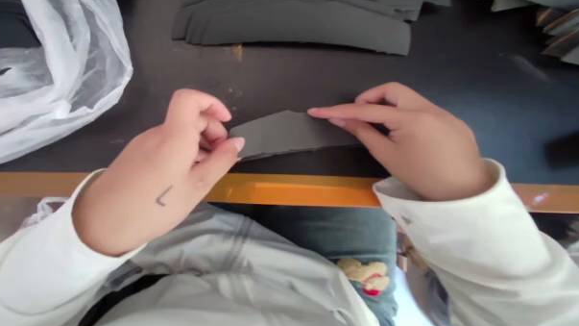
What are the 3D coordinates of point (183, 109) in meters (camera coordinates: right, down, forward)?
(-0.064, -0.042, 0.180)

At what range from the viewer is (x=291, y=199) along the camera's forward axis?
0.302 m

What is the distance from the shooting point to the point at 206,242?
1.137 ft

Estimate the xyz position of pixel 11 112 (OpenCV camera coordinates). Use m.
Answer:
(-0.256, -0.053, 0.227)

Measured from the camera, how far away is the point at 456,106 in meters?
0.334

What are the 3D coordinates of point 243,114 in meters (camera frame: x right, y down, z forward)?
(-0.043, -0.059, 0.293)

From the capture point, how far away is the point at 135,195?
6.26 inches

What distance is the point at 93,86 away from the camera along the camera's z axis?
25.1 centimetres

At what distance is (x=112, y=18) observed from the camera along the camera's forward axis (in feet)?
0.785

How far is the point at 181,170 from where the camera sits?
176 mm

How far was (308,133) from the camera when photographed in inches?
11.48

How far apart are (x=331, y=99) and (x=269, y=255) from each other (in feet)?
0.727

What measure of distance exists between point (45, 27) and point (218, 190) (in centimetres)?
26.0

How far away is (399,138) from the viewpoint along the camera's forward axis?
0.261m
